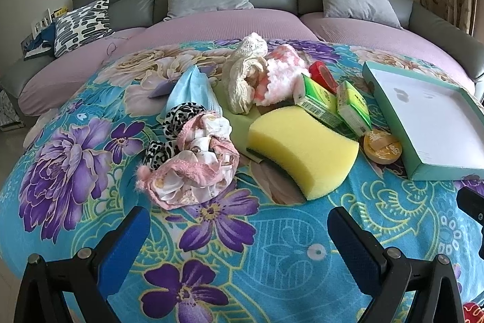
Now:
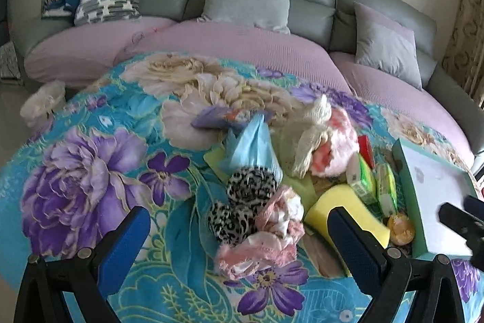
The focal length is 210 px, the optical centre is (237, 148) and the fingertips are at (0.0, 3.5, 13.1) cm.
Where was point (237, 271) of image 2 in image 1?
[160, 194]
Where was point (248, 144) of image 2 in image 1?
[182, 90]
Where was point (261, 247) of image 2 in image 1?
[174, 162]
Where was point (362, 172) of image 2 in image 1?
[309, 90]
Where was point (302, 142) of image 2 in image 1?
[231, 73]
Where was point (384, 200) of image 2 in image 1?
[346, 114]
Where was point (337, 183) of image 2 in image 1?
[283, 106]
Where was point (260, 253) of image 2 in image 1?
[169, 165]
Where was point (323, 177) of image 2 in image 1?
[267, 105]
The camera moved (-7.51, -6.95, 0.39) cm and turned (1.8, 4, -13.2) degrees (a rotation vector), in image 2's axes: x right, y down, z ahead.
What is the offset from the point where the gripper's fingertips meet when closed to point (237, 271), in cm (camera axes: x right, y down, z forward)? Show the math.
In image 1: (160, 194)
Lens distortion: large, but it has little effect on this depth
With the camera's turn undone = (160, 194) rotated by (-1.8, -4, 13.2) degrees = (133, 181)
Disparity in x = 133 - 237 = -104 px
Pixels from centre = 133 - 237 = -104 px
Depth = (focal length * move right - pixels from centre * move ahead) / disparity = (210 * (-7.51) - (-104) * 0.39) / (-104) = (-1577.1 - (-40.56)) / (-104) = -1536.54 / (-104) = 14.8 cm
Right of the camera: about 0.0 cm
Down from the camera: about 9.9 cm
Offset = (right, down, depth) - fingertips = (0.0, 9.9, 14.8) - (0.0, 3.5, 13.1) = (0.0, 6.4, 1.7) cm
Is that point where the fingertips would close? no
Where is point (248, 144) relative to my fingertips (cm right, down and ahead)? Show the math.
In image 1: (182, 90)
Lens distortion: small
With the camera's turn undone = (182, 90) rotated by (-1.8, -4, 13.2) degrees = (181, 83)
Disparity in x = 181 - 248 = -67 px
Pixels from centre = 181 - 237 = -56 px
Depth = (focal length * move right - pixels from centre * move ahead) / disparity = (210 * (-7.51) - (-56) * 0.39) / (-67) = (-1577.1 - (-21.84)) / (-67) = -1555.26 / (-67) = 23.2 cm
Right of the camera = (x - centre x) * depth / focal length = (248 - 237) * 23.2 / 210 = 1.2 cm
Down from the camera = (y - centre y) * depth / focal length = (144 - 148) * 23.2 / 210 = -0.4 cm
Offset = (right, down, depth) - fingertips = (1.2, -0.4, 23.2) - (0.0, 3.5, 13.1) = (1.2, -3.9, 10.1) cm
Is that point where the fingertips would close? no
